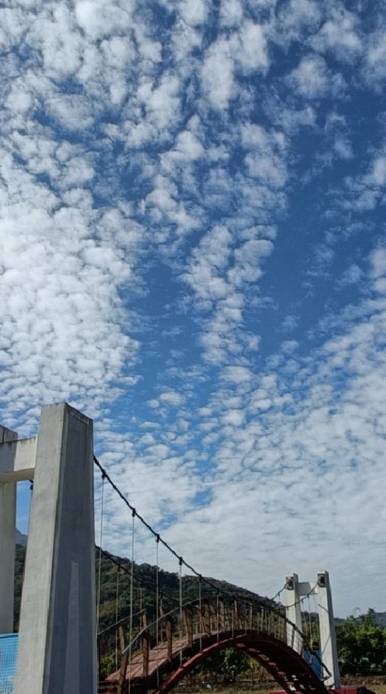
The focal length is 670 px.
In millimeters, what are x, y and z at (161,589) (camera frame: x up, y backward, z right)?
(-13028, -35066, -1705)

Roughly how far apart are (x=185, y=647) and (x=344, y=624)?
37169mm

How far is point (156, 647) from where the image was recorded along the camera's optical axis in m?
11.8

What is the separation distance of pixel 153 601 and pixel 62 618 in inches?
1144

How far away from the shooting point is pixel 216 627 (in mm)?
13498

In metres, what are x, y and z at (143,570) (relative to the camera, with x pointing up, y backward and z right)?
(-14.98, -43.67, -3.32)

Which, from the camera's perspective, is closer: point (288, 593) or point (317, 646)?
point (288, 593)

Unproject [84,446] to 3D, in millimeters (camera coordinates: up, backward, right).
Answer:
(-1224, -7939, -1309)

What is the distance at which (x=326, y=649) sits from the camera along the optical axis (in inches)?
882

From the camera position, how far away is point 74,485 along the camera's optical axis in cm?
757

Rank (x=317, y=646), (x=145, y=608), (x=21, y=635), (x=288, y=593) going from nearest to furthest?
(x=21, y=635) → (x=145, y=608) → (x=288, y=593) → (x=317, y=646)

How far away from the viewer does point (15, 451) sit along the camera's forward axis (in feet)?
25.9

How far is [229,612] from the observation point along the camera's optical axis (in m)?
15.4

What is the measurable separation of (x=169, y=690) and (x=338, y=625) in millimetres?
37318

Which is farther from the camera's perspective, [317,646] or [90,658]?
[317,646]

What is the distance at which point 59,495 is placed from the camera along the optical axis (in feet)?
23.8

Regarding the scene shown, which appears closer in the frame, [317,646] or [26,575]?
[26,575]

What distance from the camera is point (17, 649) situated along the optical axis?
22.0 ft

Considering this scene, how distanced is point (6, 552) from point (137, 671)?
3.41 metres

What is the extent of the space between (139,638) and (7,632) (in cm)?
321

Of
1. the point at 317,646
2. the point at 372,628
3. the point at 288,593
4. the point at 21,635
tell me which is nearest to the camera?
the point at 21,635

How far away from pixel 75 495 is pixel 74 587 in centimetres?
101

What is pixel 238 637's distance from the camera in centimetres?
1375
